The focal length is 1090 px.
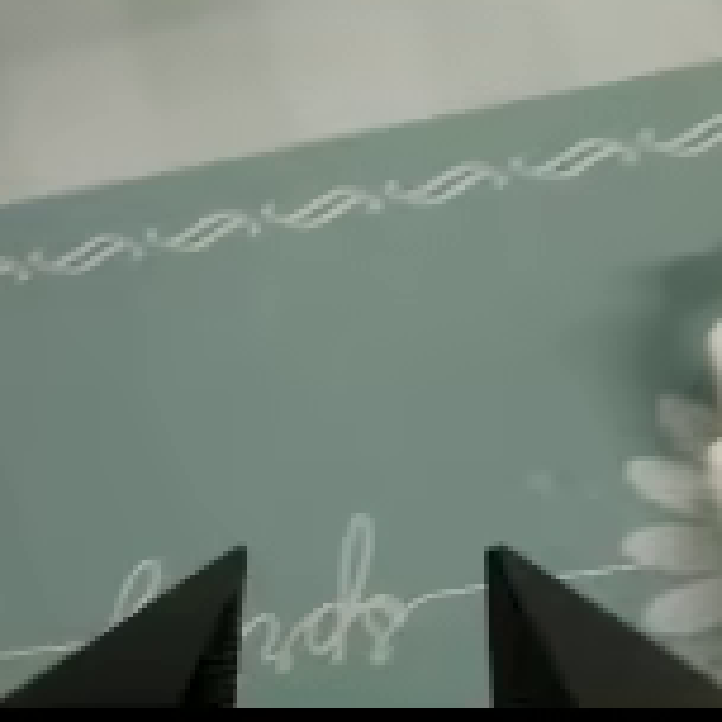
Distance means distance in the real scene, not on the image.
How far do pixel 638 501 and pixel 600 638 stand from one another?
165 millimetres

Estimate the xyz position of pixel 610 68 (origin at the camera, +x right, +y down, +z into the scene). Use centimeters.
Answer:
(7.0, -8.2, 30.5)

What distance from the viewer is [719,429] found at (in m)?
0.30

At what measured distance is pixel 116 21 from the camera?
0.32 meters

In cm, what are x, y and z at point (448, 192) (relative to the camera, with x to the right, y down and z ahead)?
(2.5, -4.8, 31.2)

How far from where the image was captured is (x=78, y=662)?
141 mm

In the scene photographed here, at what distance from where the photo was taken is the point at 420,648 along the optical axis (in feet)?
1.06

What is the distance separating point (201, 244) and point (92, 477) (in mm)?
79

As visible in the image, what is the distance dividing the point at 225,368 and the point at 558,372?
0.10m

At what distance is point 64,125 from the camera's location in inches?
12.82

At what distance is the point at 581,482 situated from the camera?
31.2cm

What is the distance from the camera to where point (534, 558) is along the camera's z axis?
0.32 meters

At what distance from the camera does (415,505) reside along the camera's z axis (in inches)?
12.56

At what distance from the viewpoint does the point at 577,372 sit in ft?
1.01

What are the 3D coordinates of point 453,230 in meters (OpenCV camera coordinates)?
(0.026, -0.037, 0.312)

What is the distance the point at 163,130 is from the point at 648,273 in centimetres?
14.6

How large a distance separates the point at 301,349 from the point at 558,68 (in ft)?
0.35

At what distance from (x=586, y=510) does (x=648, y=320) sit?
57 mm
